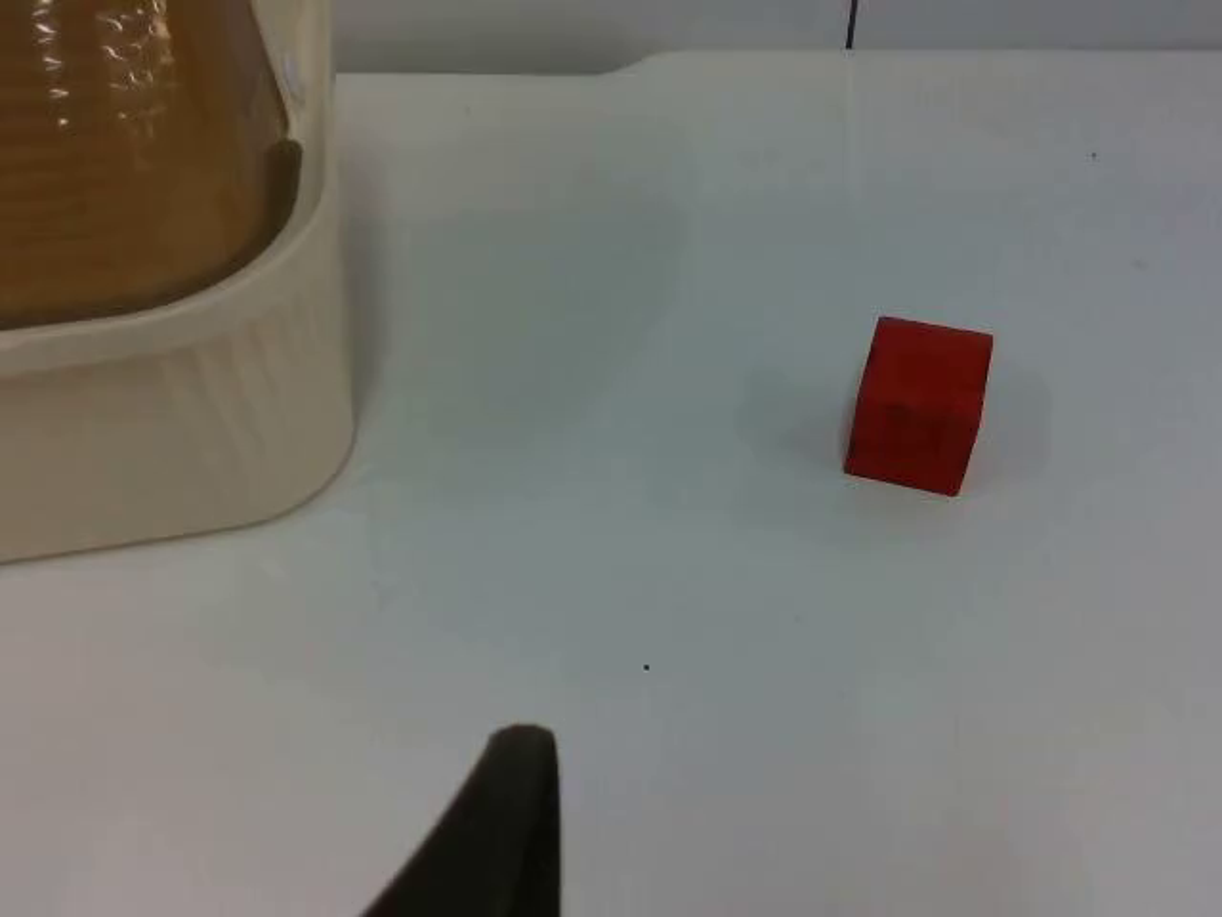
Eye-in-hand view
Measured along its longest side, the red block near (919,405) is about 6.8 centimetres.
